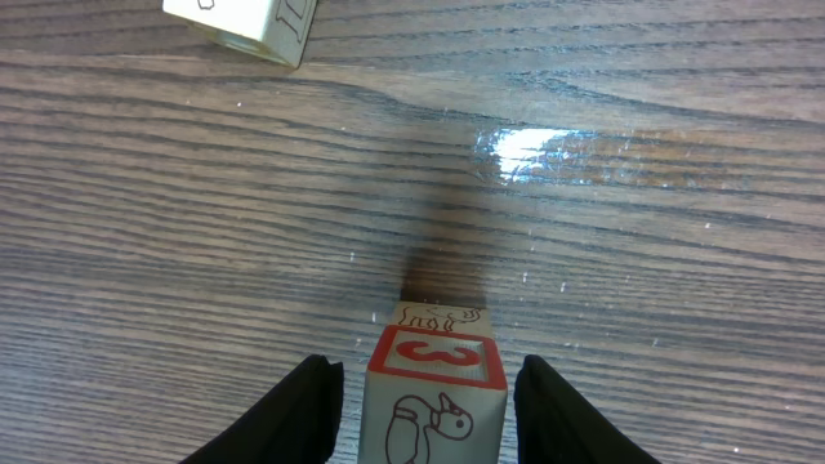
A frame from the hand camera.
In the wrist cam view, is the cube @ (436, 380) up or down from where the gripper points, and by how much?
Answer:
0.7 cm up
Left/right offset of the cube @ (436, 380) with respect to the end effector?
Answer:
0.6 cm right
Can you tell how far the cube @ (436, 380) is from the camera?
Answer:
8.5 cm
